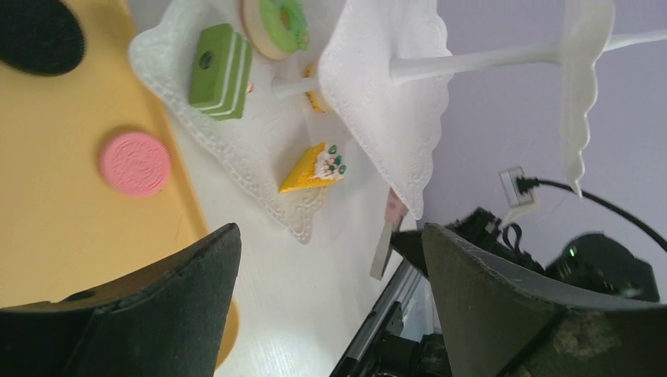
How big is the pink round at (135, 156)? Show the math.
Actual size ≈ 4.3 cm
Opposite edges: (135, 132), (135, 196)
Apparent size = 196 − 132 = 64 px
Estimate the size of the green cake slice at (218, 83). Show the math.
Actual size ≈ 7.2 cm
Opposite edges: (213, 118), (229, 24)
Apparent size = √((229 − 213)² + (118 − 24)²) = 95 px
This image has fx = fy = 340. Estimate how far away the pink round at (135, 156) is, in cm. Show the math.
Distance from the camera = focal length × actual size / apparent size = 340 × 4.3 / 64 = 22.8 cm
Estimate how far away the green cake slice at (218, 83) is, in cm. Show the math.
Distance from the camera = focal length × actual size / apparent size = 340 × 7.2 / 95 = 25.8 cm
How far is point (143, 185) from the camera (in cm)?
22.9
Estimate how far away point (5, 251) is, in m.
0.176
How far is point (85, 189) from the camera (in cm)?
20.5
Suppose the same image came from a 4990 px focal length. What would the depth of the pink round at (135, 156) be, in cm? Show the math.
Distance from the camera = focal length × actual size / apparent size = 4990 × 4.3 / 64 = 335.3 cm
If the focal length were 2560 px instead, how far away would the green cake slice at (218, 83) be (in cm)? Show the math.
Distance from the camera = focal length × actual size / apparent size = 2560 × 7.2 / 95 = 194.0 cm
